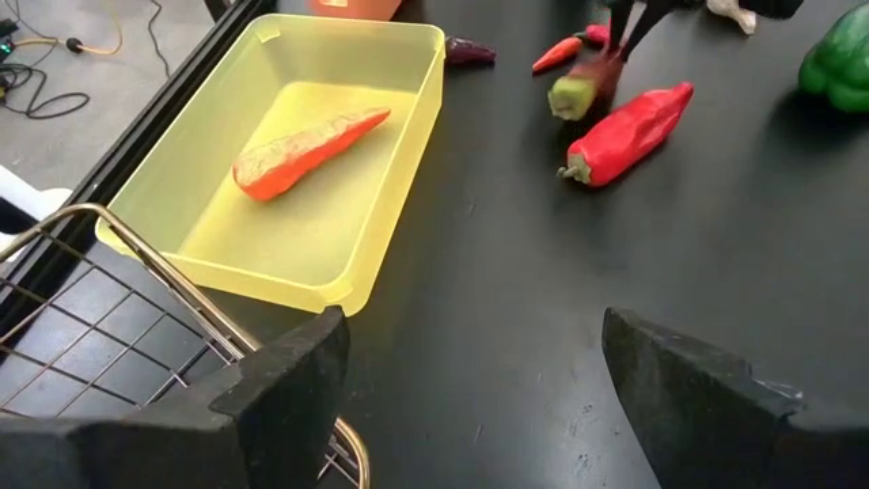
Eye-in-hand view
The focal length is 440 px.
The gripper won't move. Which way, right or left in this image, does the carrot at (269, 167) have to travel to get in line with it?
right

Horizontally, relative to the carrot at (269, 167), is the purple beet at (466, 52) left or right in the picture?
right

